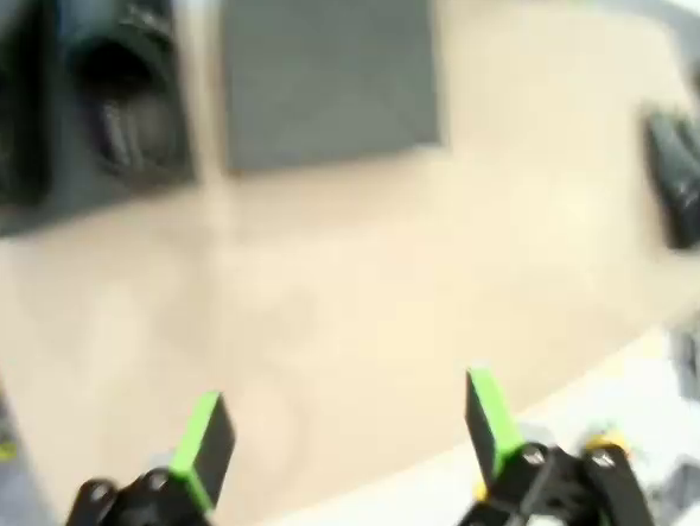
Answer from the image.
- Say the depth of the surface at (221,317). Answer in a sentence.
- That's 0.415m.
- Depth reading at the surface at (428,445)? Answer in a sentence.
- Its depth is about 0.472m.
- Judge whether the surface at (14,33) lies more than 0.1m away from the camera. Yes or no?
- yes
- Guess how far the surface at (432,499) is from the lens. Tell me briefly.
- Roughly 0.623m.
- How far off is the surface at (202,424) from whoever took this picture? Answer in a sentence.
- The depth is 0.116m.
